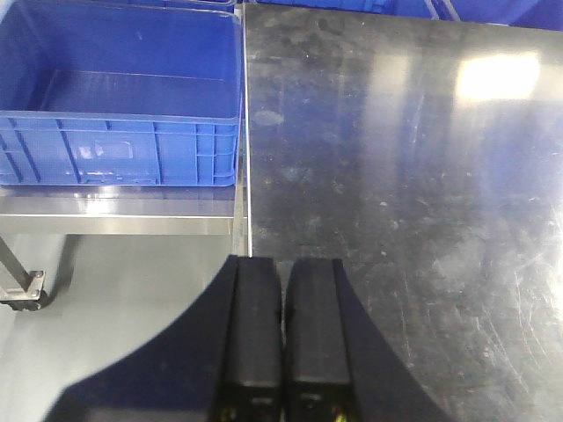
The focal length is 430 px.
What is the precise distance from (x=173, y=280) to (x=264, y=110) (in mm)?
707

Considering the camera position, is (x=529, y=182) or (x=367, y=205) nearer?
(x=367, y=205)

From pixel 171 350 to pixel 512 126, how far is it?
0.37 meters

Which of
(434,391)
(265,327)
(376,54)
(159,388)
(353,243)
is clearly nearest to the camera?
(159,388)

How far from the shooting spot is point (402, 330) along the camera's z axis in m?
0.23

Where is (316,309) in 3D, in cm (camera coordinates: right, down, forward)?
(0.9, 2.6, 9.5)

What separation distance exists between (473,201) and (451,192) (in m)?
0.01

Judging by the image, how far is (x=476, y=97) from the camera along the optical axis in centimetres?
38.5

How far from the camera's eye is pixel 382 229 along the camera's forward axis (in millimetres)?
278

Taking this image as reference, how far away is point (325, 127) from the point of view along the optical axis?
33.3cm

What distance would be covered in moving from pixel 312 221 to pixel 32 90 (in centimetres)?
72.4

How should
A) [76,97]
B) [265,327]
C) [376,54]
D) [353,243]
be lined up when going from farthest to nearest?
1. [76,97]
2. [376,54]
3. [353,243]
4. [265,327]

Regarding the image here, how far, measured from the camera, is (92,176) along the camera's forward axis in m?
0.69

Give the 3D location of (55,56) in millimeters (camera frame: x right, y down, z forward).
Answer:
(-416, -257, 832)

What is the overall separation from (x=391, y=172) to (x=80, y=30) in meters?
0.72

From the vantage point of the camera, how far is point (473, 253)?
0.27m

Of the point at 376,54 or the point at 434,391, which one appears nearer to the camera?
the point at 434,391

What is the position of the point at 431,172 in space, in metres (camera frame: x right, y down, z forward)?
(0.115, -0.013, 0.317)

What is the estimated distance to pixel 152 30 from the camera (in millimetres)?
816

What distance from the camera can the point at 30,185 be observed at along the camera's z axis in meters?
0.68

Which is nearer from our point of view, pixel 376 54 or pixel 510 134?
pixel 510 134

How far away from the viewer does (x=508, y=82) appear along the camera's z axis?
409 mm

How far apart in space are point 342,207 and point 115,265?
2.627 feet
